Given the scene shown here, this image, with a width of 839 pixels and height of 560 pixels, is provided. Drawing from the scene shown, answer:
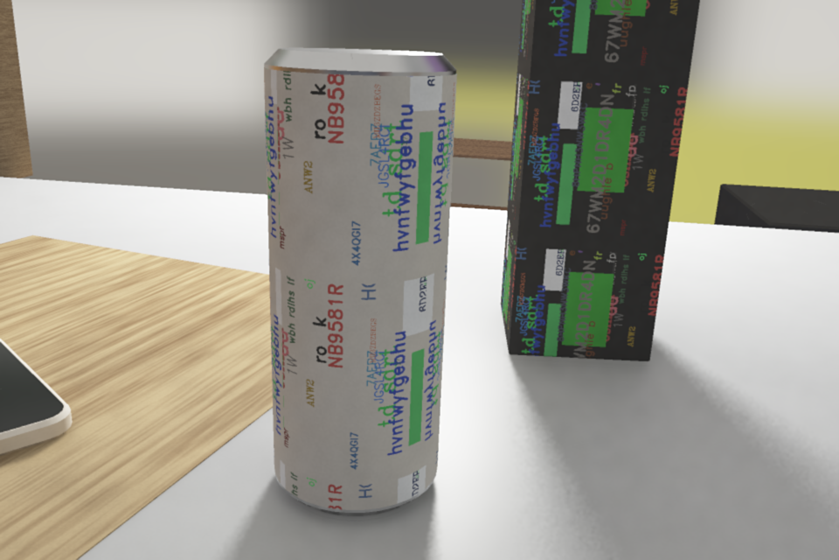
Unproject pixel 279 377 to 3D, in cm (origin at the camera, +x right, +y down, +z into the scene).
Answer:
(-4.1, 2.9, 22.5)

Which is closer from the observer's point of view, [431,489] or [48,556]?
[48,556]

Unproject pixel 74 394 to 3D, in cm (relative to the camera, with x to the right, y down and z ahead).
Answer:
(-13.5, 4.5, 29.9)

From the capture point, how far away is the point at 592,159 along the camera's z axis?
0.32 m

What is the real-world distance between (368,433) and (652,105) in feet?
0.61

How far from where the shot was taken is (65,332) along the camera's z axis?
35.7cm

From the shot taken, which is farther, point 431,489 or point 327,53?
point 431,489

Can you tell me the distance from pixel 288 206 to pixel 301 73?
0.04 meters

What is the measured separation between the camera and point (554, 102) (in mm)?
316

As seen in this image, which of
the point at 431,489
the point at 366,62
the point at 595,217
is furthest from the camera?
the point at 595,217

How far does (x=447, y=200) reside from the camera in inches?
8.52

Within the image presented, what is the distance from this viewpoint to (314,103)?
7.53 inches

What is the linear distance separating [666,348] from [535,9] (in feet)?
0.56

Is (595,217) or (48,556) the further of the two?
(595,217)

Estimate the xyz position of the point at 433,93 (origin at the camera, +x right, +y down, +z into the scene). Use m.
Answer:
(0.004, -0.048, 0.198)

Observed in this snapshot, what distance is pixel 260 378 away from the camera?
31.8 cm

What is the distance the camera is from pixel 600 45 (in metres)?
0.31

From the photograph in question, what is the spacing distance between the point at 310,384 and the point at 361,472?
30mm

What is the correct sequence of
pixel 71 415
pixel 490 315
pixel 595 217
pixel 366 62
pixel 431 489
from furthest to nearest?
pixel 490 315 > pixel 595 217 > pixel 71 415 > pixel 431 489 > pixel 366 62

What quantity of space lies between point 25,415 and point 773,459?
26.3cm

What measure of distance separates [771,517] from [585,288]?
129 millimetres

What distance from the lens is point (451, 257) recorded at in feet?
1.64

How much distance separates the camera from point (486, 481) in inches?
9.90
